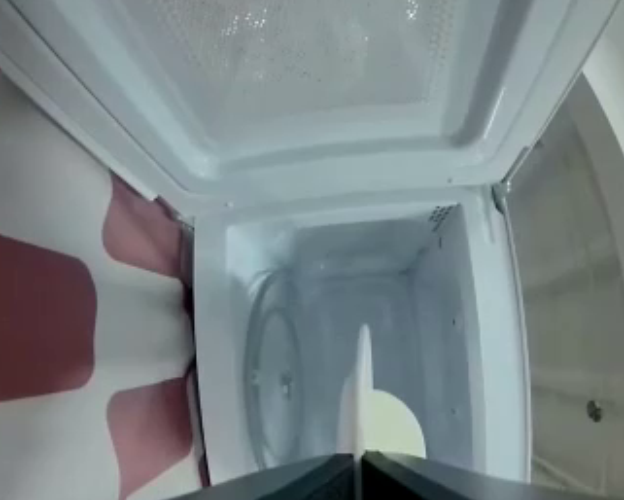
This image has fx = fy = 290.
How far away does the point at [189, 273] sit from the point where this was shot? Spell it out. Two hundred forty-five millimetres.
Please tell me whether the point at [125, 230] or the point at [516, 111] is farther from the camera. The point at [125, 230].
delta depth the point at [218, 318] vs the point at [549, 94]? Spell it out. Ninety-four millimetres.
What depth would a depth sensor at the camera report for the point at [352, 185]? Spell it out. One hundred ninety-five millimetres.
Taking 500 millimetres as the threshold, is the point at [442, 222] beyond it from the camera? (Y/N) N.
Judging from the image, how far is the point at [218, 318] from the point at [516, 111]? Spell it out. Two hundred twenty-four millimetres.
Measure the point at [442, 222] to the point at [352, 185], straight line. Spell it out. Ninety-four millimetres.
